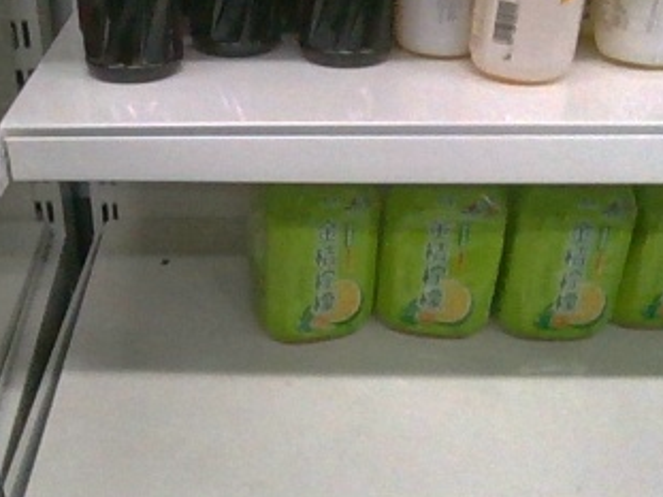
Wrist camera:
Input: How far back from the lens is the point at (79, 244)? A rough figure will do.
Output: I'd say 92cm.
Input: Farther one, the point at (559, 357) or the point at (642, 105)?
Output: Probably the point at (559, 357).
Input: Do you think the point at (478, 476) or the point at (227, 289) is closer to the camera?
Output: The point at (478, 476) sits closer.
